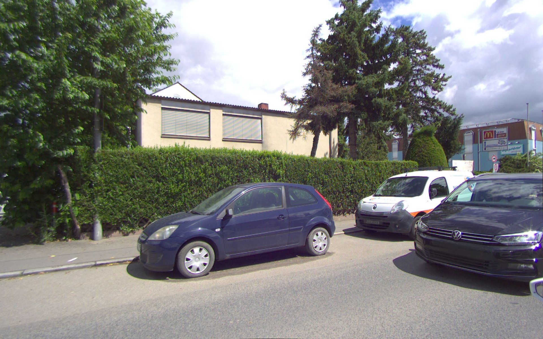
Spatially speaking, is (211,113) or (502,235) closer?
(502,235)

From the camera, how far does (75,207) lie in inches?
255

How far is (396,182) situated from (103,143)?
9190 millimetres

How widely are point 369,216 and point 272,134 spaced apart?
13462mm

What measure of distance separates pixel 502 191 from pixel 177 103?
15920mm

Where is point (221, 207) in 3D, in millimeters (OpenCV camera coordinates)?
(-878, 578, 4676)

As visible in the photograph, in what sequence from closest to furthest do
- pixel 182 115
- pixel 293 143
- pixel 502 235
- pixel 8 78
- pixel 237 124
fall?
pixel 502 235
pixel 8 78
pixel 182 115
pixel 237 124
pixel 293 143

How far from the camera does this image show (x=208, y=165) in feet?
26.5

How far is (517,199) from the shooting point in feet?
19.4

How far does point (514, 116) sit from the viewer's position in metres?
48.7

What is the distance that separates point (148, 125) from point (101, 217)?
10.4 m

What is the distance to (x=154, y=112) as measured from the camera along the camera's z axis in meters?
16.2

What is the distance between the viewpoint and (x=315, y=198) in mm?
5769

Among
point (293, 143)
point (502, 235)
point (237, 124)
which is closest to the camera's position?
point (502, 235)

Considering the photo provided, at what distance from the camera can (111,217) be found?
6.83 m

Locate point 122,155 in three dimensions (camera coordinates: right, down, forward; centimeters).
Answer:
(-380, -39, 701)

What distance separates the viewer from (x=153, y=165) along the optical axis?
7.35 m

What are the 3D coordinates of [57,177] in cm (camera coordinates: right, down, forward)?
(-536, 15, 690)

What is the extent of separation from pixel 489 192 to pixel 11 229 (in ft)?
37.7

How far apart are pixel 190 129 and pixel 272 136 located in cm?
580

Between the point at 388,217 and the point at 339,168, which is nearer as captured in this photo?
the point at 388,217

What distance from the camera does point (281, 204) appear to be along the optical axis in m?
5.16
